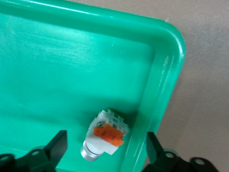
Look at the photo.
### Report fingertip-to-orange block at (x=106, y=134) range.
(A) 0.4 cm
(B) 4.1 cm
(C) 0.9 cm
(D) 2.0 cm
(D) 2.0 cm

